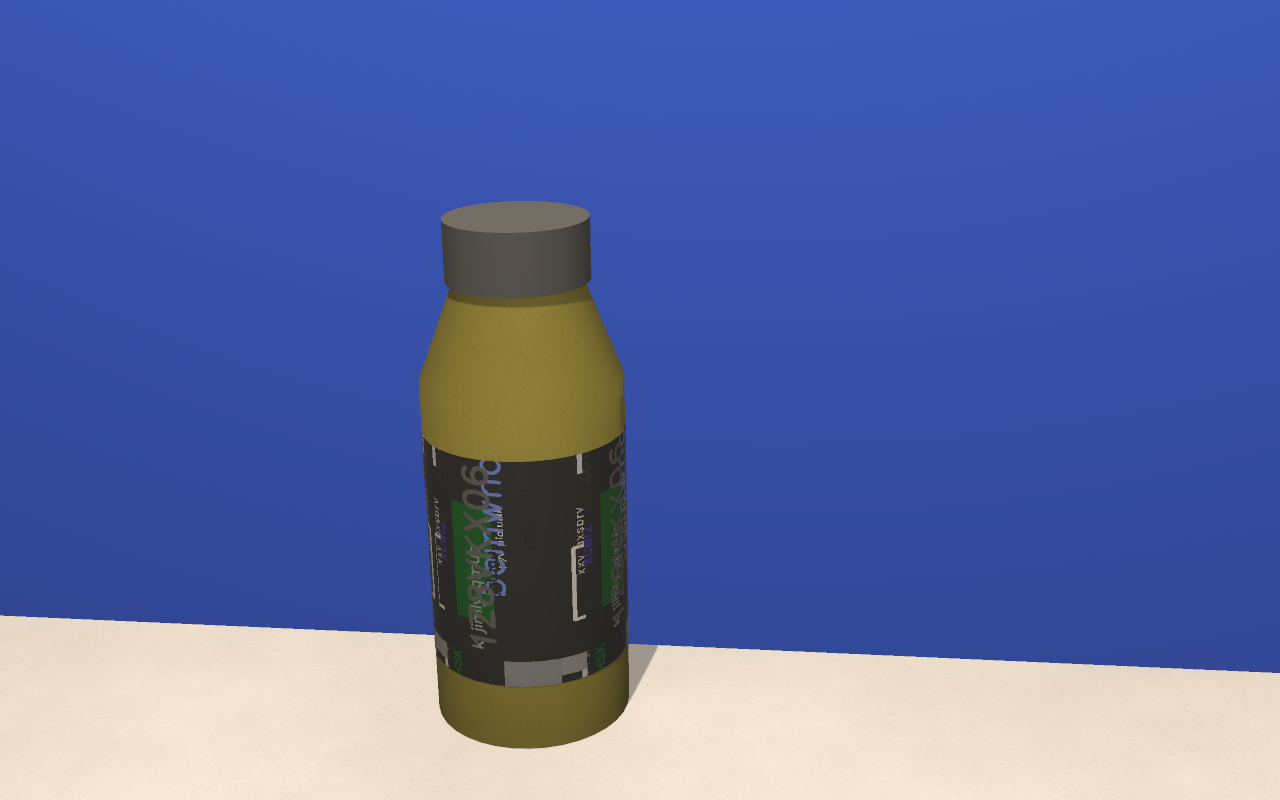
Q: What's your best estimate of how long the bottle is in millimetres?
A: Looks like 115 mm.
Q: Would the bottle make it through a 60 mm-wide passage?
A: yes
